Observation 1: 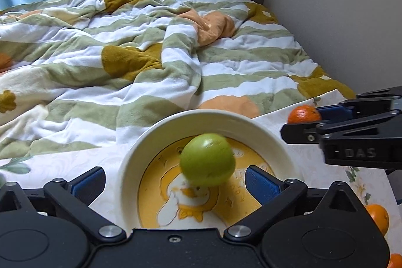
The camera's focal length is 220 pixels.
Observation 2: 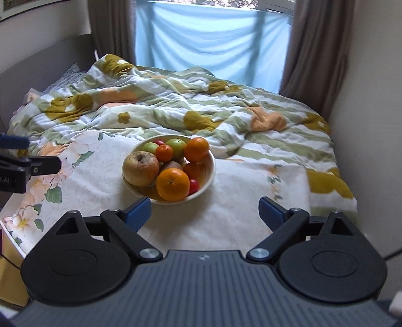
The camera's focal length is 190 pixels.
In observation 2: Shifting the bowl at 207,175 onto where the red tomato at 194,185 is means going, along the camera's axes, 2 centimetres to the left, 2 centimetres down and 4 centimetres back.
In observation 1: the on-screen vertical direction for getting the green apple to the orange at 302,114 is up
